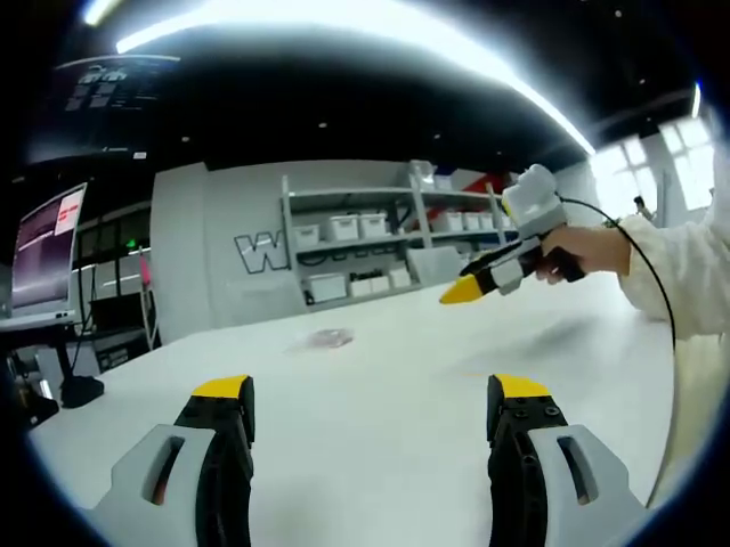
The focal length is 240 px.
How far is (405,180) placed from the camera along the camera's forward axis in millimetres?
3296

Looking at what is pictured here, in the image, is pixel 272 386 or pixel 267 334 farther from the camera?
pixel 267 334

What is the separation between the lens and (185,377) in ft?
0.947

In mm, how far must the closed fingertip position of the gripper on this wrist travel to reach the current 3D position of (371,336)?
357

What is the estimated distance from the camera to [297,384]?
0.264m

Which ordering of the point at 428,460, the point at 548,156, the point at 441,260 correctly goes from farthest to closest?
the point at 548,156 > the point at 441,260 > the point at 428,460

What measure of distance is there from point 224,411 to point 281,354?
0.376 metres

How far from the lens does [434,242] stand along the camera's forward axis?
3.350 metres

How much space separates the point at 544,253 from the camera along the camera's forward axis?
21.5cm

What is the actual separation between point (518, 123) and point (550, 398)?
14.358 ft

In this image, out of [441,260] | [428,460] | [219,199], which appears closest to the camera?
[428,460]

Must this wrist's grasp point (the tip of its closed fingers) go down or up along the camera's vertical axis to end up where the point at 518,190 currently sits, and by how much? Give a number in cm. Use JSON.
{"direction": "up", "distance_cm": 14.5}

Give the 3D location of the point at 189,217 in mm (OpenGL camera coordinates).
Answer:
(-2053, 656, -2152)

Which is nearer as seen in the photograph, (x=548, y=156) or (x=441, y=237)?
(x=441, y=237)

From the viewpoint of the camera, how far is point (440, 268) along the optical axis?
1601 millimetres

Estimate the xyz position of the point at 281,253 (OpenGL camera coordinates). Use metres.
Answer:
(-1.052, 0.248, -2.744)

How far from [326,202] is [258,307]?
1724mm

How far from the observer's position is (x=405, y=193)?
113.49 inches

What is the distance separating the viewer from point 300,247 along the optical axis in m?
2.341

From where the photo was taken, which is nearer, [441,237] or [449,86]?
[449,86]

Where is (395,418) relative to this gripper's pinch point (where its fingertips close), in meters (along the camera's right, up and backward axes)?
(0.023, -0.063, -0.041)

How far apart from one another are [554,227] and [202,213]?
9.858 feet

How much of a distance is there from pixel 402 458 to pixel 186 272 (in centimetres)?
280.5

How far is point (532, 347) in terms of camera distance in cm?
22.7

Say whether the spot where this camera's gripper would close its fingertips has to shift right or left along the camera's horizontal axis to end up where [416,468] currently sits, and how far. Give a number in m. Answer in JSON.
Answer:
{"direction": "right", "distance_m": 0.030}

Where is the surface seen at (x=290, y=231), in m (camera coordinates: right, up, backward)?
(-0.739, 0.396, -2.150)

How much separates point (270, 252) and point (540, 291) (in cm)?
272.2
